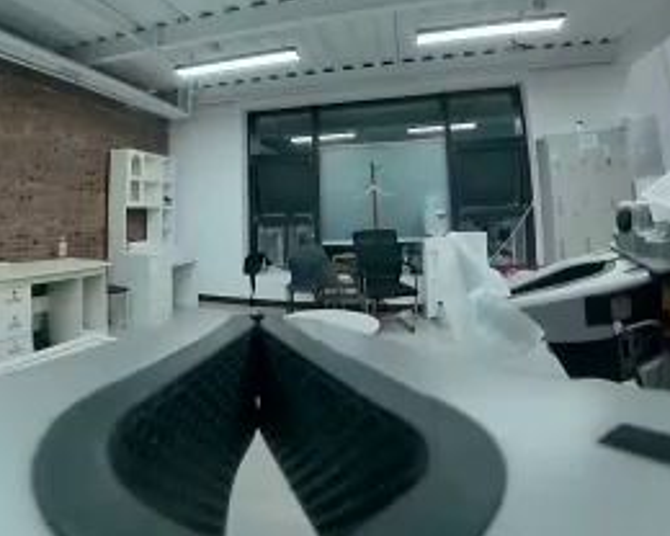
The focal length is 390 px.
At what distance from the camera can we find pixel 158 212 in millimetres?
4432

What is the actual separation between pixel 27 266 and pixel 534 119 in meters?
5.412

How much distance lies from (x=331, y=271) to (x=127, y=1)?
3.272 metres

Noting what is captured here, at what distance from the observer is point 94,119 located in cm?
342.7

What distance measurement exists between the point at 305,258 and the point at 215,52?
2.468 m

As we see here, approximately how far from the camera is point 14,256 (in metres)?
2.740

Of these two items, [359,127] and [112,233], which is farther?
[359,127]

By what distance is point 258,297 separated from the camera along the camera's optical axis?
16.281 ft

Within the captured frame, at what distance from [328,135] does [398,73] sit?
1185 mm

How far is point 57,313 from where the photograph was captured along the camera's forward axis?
3022mm

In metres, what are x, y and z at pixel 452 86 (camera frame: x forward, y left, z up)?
(4.301, -1.475, 2.053)

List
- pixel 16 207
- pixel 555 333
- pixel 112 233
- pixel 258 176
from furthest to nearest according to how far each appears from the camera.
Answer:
pixel 258 176 > pixel 112 233 > pixel 16 207 > pixel 555 333

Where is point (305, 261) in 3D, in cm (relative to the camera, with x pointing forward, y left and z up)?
(438.0, 31.9, 6.4)

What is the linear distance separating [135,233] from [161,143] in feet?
4.558

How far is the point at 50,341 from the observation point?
9.969ft

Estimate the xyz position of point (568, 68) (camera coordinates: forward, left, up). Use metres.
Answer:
(4.086, -2.927, 2.144)

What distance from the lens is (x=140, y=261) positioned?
3.759m

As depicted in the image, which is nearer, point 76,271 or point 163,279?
point 76,271

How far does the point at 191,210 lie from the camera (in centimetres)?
486.9

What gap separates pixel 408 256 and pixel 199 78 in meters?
3.441

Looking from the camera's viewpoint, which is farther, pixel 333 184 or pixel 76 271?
pixel 333 184

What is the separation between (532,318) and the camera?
0.274 metres

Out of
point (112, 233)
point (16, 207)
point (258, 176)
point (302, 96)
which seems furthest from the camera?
point (258, 176)
